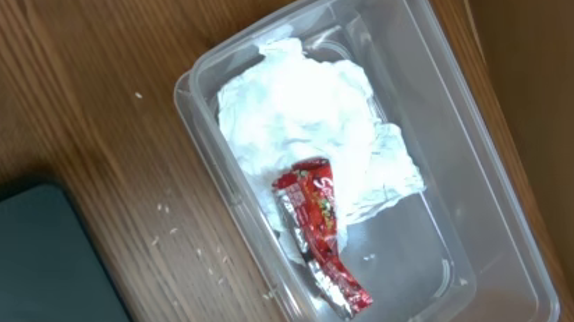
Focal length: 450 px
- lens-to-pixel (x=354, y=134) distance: 403 millimetres
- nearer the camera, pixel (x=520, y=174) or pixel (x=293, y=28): Pixel (x=293, y=28)
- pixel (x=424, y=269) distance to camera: 448 millimetres
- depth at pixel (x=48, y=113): 346 millimetres
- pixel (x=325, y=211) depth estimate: 384 millimetres
